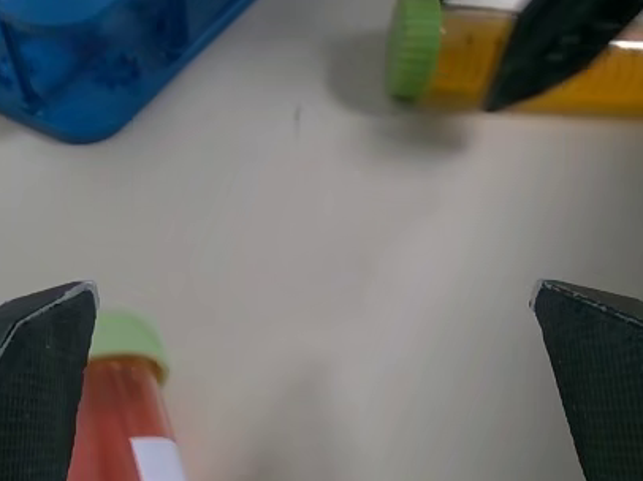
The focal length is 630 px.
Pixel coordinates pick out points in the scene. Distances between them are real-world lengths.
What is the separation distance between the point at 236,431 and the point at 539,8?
0.136 metres

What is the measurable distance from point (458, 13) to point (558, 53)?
44mm

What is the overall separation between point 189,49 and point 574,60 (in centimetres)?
12.9

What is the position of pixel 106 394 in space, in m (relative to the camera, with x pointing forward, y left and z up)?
(0.122, 0.043, -0.031)

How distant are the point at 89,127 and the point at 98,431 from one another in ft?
0.384

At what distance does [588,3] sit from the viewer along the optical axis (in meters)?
0.165

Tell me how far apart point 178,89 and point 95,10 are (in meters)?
0.051

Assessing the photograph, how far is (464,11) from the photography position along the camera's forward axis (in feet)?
0.688

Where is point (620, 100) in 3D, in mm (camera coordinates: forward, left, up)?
(222, -100, 47)

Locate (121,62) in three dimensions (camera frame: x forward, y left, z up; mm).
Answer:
(213, 69, 62)

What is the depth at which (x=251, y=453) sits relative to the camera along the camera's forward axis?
0.142 meters

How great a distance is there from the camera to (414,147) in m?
0.210

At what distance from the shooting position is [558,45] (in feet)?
0.572

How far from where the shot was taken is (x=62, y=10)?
0.174 m

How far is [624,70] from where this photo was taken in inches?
8.46

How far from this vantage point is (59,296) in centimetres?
8.4

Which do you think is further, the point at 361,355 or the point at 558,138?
the point at 558,138

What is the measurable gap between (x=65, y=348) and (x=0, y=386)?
0.020 m

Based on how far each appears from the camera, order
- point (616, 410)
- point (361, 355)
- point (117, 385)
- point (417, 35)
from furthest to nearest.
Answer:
point (417, 35)
point (361, 355)
point (117, 385)
point (616, 410)

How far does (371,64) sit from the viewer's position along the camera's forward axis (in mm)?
238

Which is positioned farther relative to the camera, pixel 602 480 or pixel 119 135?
pixel 119 135

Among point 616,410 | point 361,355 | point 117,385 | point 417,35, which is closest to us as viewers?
point 616,410

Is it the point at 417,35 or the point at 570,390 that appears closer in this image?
the point at 570,390
